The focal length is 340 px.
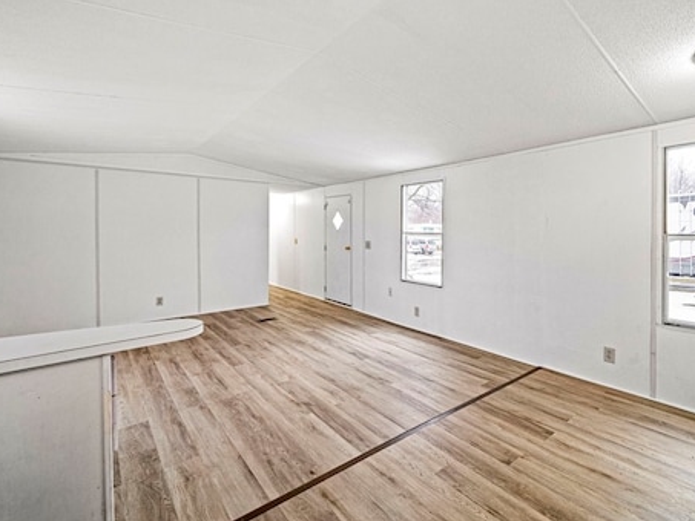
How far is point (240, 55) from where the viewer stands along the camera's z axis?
1984 mm

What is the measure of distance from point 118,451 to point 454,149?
12.1ft

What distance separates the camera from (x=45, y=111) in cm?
280

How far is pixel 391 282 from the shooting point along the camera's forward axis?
515 cm

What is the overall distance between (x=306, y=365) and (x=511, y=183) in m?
2.91

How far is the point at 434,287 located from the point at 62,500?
389cm

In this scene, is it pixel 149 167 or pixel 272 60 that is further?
pixel 149 167

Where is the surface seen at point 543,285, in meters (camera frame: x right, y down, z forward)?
(2.00, 0.24, 3.30)

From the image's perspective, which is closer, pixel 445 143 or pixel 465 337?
pixel 445 143

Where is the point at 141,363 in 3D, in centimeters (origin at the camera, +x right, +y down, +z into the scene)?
(-206, 102, 369)

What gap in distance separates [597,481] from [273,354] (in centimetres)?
301

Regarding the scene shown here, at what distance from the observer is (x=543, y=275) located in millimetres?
3291

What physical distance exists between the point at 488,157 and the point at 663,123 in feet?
5.00

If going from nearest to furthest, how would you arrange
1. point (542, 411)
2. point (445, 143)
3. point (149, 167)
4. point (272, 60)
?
point (272, 60)
point (542, 411)
point (445, 143)
point (149, 167)

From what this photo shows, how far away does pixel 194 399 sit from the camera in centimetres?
294

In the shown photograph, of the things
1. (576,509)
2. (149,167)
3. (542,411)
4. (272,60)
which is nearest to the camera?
(576,509)

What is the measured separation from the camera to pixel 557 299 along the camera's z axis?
3196 mm

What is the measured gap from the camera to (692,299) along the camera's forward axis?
8.06ft

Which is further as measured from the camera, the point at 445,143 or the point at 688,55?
the point at 445,143

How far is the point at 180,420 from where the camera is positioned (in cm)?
263

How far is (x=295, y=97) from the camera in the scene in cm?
264

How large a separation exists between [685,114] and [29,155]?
6.77 metres

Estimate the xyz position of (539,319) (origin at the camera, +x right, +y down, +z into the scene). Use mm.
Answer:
(1976, 585, 3362)
